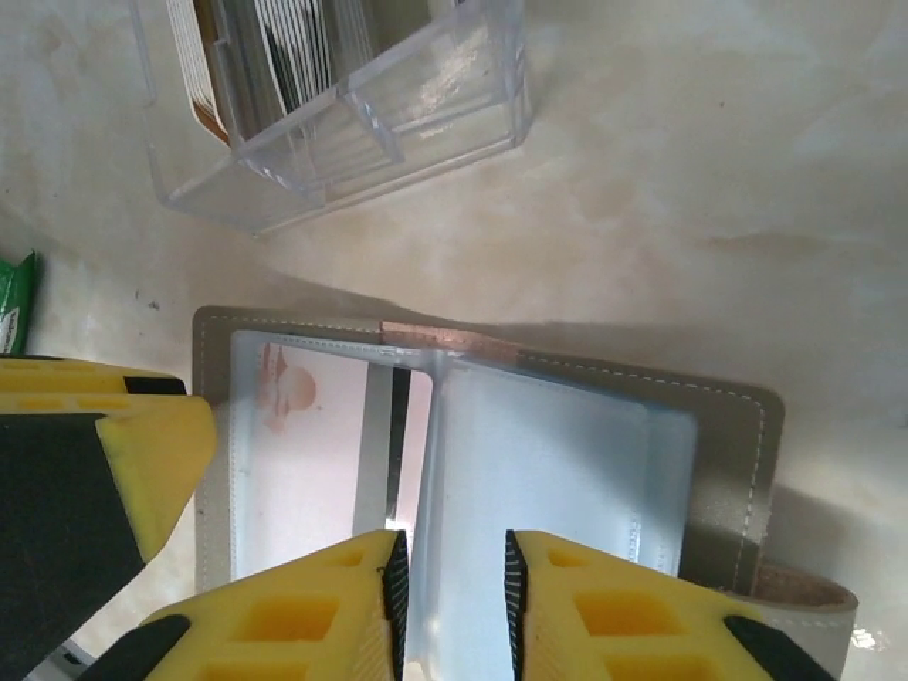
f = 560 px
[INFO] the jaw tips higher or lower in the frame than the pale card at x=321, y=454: Lower.
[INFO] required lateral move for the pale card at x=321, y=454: Left.
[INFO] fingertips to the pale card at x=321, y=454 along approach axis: 7 centimeters.
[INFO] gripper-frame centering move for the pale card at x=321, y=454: Left: 4 centimeters, then down: 3 centimeters.
